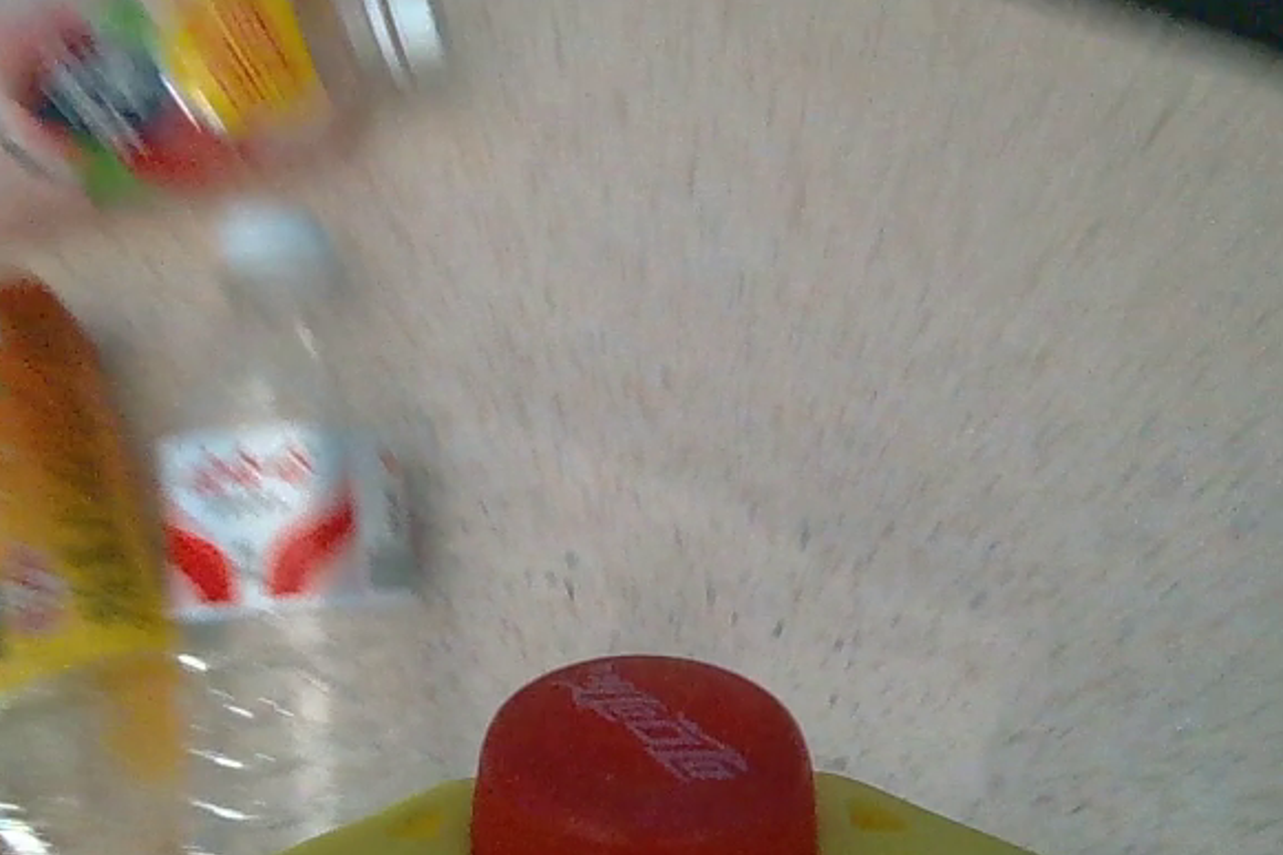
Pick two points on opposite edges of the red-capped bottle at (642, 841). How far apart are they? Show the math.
Physical size ≈ 2.9 cm
Opposite edges: (473, 841), (815, 841)
Apparent size = 815 - 473 = 342 px
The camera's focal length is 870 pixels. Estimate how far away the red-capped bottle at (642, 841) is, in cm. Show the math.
Distance from the camera = focal length × physical size / apparent size = 870 × 2.9 / 342 = 7.4 cm
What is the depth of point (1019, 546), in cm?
28.7
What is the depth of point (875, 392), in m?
0.294
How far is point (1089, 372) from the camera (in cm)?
29.3
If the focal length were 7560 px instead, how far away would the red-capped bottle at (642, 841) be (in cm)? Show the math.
Distance from the camera = focal length × physical size / apparent size = 7560 × 2.9 / 342 = 64.1 cm
